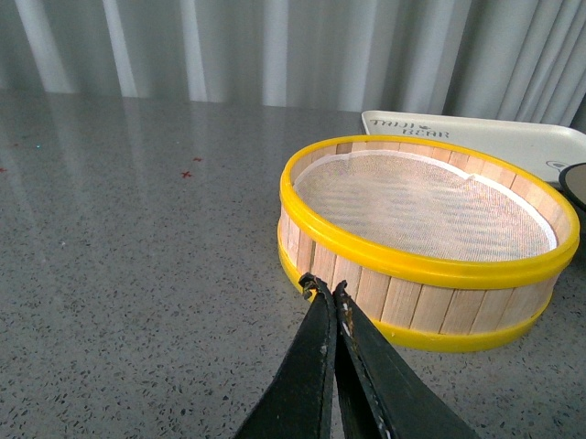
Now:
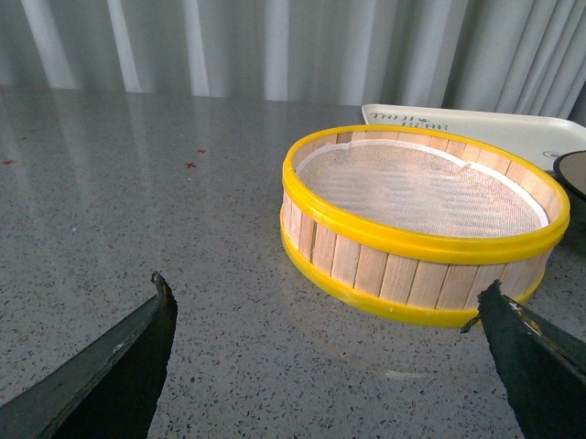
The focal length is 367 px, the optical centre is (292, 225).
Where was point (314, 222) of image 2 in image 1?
[312, 241]
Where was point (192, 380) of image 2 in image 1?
[183, 412]
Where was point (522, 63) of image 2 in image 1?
[524, 70]
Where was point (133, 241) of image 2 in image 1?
[124, 257]
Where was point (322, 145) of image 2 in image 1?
[322, 156]
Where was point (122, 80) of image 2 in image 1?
[118, 85]
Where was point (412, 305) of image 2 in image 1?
[415, 329]
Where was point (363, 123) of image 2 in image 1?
[363, 131]
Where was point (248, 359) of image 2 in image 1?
[243, 389]
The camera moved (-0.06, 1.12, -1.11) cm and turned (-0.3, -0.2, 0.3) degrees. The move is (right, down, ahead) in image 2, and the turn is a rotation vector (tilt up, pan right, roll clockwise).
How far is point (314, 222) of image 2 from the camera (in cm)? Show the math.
In image 1: (312, 241)
Lens distortion: small
Corrected for the turn = (312, 241) rotated by (0.3, 0.2, -0.3) degrees = (313, 239)
Parallax in y = 239 - 222 = 17 px
Pixels from centre = 239 - 225 = 14 px
Depth = (focal length * move down - pixels from centre * move ahead) / parallax = (367 * 1.12 - 14 * (-1.11)) / 17 = (411.04 - (-15.54)) / 17 = 426.58 / 17 = 25.1 cm
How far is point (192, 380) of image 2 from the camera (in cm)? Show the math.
In image 1: (183, 412)
Lens distortion: small
Corrected for the turn = (183, 412) rotated by (0.3, 0.2, -0.3) degrees = (186, 410)
Parallax in y = 410 - 380 = 30 px
Pixels from centre = 410 - 225 = 185 px
Depth = (focal length * move down - pixels from centre * move ahead) / parallax = (367 * 1.12 - 185 * (-1.11)) / 30 = (411.04 - (-205.35)) / 30 = 616.39 / 30 = 20.5 cm
